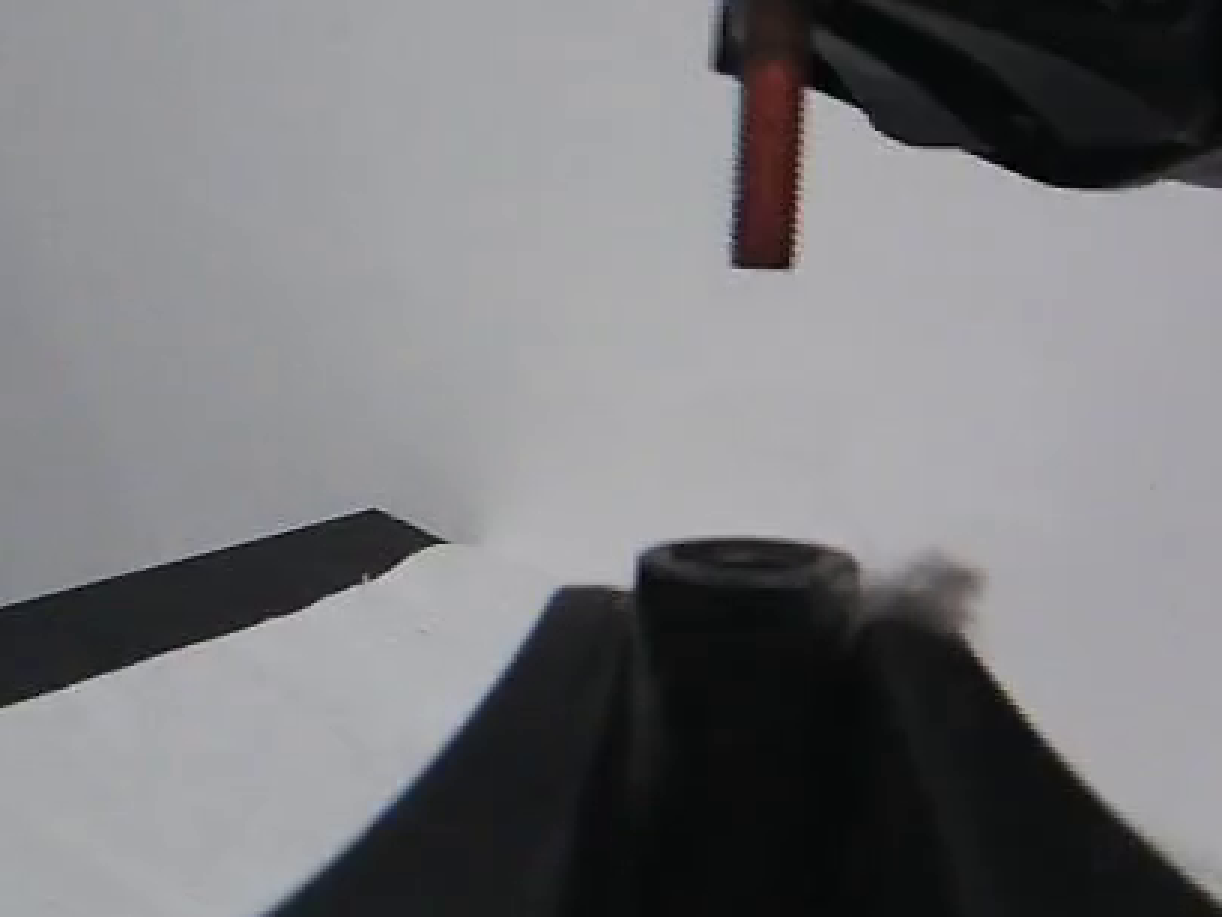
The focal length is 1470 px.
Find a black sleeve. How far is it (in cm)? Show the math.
Pixel: (742, 796)
Edge pixels: (640, 785), (846, 788)
Apparent size = √((846 − 640)² + (788 − 785)²) = 206 px
Actual size ≈ 1.5 cm
Distance = focal length × actual size ÷ apparent size = 1470 × 1.5 ÷ 206 = 10.7 cm
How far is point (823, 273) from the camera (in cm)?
75.1
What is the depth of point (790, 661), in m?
0.10
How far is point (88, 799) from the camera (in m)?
0.56
